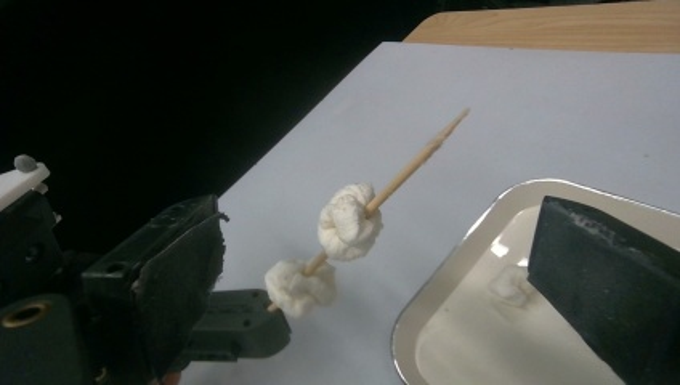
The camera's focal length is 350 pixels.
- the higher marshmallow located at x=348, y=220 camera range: 0.098 m.
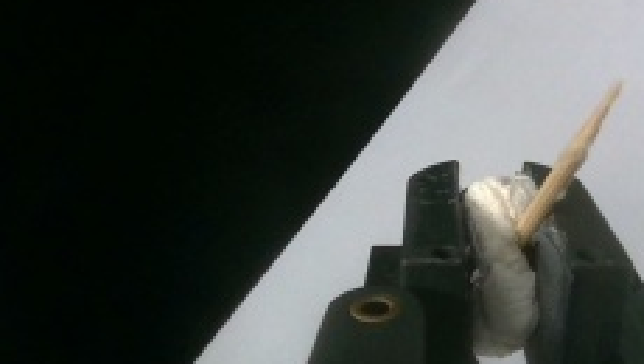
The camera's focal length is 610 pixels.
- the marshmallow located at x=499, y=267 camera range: 0.089 m.
